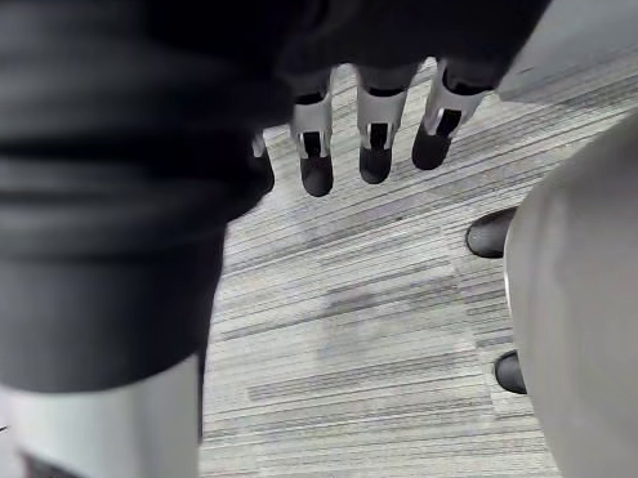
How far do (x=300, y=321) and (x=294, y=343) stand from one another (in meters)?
0.047

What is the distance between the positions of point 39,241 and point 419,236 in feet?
2.087

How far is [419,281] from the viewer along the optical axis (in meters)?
0.651

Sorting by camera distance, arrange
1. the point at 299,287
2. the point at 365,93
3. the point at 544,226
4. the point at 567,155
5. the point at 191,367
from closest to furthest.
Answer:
the point at 191,367
the point at 365,93
the point at 544,226
the point at 567,155
the point at 299,287

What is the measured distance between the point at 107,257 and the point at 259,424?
837mm

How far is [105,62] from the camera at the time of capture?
0.042 m

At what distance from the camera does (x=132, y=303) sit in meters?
0.052

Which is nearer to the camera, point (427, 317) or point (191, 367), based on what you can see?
point (191, 367)

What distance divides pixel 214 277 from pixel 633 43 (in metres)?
0.693

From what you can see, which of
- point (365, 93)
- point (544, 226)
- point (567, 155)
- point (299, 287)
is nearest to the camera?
point (365, 93)

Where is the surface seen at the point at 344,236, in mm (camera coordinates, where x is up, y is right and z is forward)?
(4, 46, 702)

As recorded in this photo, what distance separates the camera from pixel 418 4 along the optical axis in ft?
0.216

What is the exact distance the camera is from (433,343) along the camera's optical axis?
644 mm

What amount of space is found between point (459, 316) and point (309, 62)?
2.047 ft

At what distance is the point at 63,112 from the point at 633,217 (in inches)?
5.87

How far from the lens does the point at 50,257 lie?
47mm

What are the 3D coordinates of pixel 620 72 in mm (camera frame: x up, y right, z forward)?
(227, 412, 537)

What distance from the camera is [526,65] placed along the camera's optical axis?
22.46 inches

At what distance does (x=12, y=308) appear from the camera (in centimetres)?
4.8

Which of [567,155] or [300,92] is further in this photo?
[567,155]

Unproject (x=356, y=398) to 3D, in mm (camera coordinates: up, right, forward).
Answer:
(-296, 69, 701)

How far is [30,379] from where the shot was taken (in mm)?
51

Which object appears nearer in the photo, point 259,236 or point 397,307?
point 397,307
